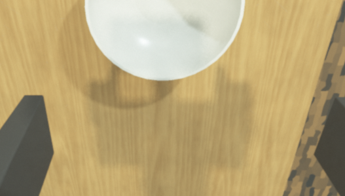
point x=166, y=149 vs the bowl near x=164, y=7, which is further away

point x=166, y=149

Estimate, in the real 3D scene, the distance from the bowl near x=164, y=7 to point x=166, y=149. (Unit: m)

0.216 m

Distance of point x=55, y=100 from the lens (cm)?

43.8 cm

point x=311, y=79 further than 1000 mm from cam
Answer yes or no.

no

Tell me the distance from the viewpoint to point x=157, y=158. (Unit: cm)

50.4 cm

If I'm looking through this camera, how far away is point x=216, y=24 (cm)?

36.8 cm

